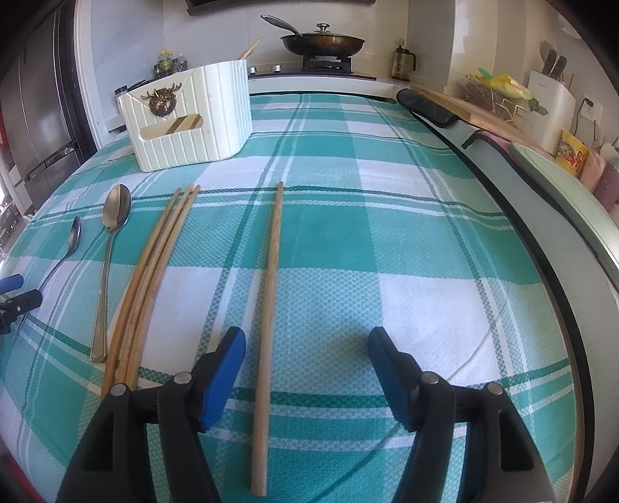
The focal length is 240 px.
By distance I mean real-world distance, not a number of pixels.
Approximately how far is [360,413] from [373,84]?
0.743 meters

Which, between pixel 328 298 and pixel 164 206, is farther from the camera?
pixel 164 206

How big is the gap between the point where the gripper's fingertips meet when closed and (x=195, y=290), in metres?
0.075

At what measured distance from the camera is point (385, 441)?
8.4 centimetres

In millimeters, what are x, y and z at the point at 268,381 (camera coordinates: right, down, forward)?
(-18, 55, 104)

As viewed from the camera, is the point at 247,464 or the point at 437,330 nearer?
the point at 247,464

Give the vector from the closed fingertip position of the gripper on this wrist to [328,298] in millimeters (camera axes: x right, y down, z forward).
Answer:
(12, -19, 6)

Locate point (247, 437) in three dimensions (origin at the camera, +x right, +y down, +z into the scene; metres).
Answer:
(-0.027, 0.078, 0.087)

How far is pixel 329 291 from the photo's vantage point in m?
0.138

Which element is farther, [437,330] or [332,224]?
[332,224]

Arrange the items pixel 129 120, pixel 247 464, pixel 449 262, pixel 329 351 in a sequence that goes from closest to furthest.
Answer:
pixel 247 464, pixel 329 351, pixel 449 262, pixel 129 120

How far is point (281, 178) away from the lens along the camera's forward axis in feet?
0.730

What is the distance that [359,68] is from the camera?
2.808ft

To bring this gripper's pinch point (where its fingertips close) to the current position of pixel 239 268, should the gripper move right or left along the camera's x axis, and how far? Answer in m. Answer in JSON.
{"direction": "left", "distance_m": 0.044}

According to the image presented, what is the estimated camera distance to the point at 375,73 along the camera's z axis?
2.836ft

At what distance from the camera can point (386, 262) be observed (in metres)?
0.152

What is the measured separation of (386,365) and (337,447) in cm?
4.5

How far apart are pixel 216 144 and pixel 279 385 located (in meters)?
0.261

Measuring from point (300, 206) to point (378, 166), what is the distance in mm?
118

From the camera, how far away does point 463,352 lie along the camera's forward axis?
4.26 inches

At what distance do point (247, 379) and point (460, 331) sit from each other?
0.404 ft

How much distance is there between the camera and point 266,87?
53.2 centimetres

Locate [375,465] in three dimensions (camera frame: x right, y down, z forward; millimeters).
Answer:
(32, 89, 76)

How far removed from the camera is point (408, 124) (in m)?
0.379

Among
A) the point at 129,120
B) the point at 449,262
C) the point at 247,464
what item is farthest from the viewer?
the point at 129,120

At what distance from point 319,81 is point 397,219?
59.0 centimetres

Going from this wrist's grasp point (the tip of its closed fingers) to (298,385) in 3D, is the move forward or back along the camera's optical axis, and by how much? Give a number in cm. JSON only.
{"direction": "back", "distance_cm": 2.5}
